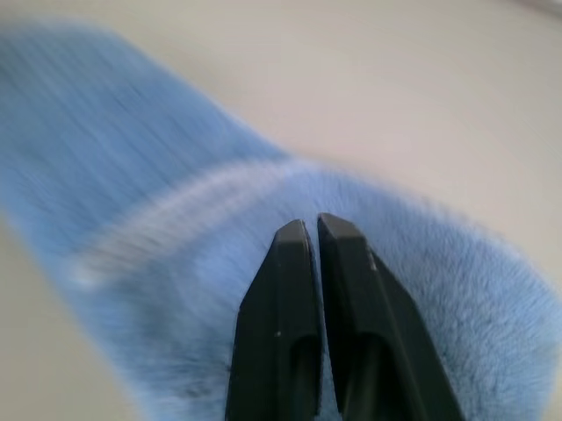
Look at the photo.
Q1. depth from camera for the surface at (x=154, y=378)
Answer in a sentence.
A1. Seen from the camera, the surface at (x=154, y=378) lies at a depth of 81 millimetres.

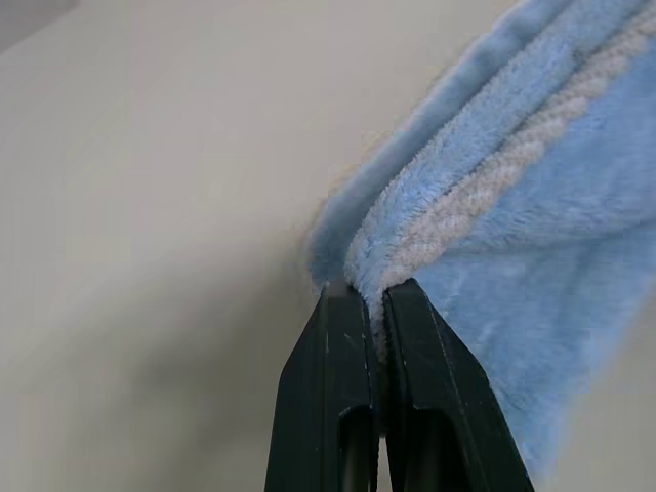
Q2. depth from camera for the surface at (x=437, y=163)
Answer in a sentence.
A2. Seen from the camera, the surface at (x=437, y=163) lies at a depth of 93 millimetres.

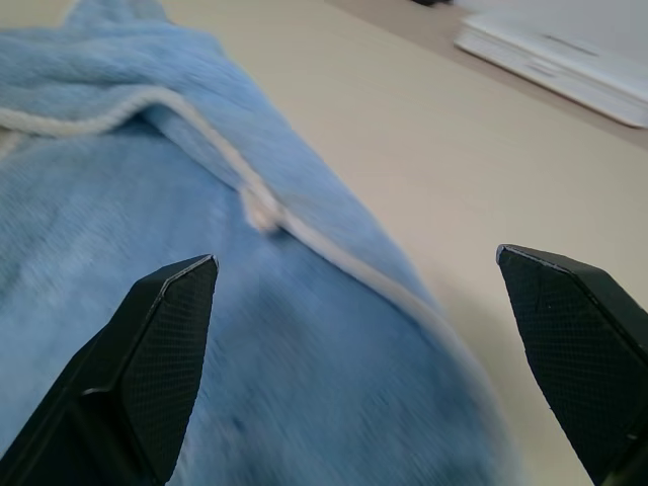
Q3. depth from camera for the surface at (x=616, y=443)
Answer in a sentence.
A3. Seen from the camera, the surface at (x=616, y=443) lies at a depth of 63 millimetres.

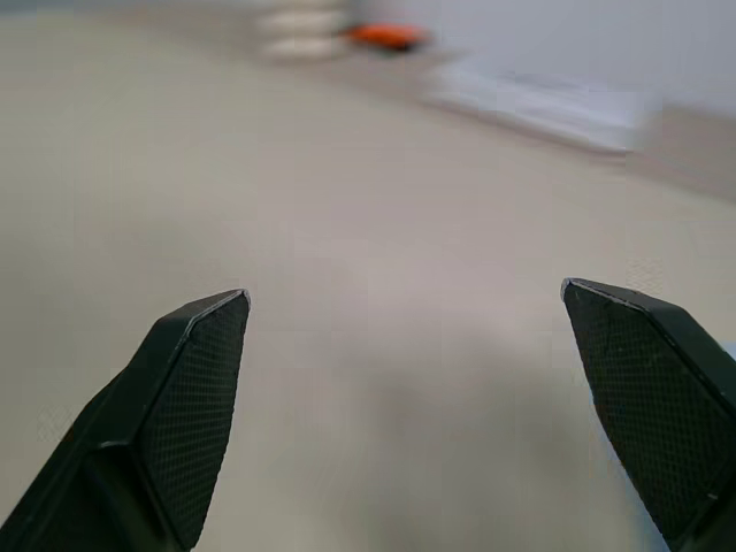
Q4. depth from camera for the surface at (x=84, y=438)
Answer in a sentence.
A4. Seen from the camera, the surface at (x=84, y=438) lies at a depth of 57 millimetres.

